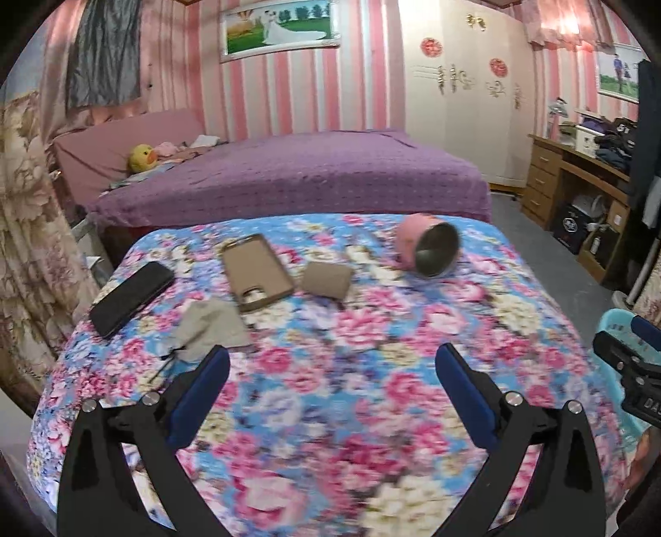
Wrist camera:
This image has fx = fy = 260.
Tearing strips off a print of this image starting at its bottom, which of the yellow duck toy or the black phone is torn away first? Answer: the black phone
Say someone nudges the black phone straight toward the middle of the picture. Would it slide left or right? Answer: right
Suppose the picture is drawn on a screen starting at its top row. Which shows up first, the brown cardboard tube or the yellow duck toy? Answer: the yellow duck toy
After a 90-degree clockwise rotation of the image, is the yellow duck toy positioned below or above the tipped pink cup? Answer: above
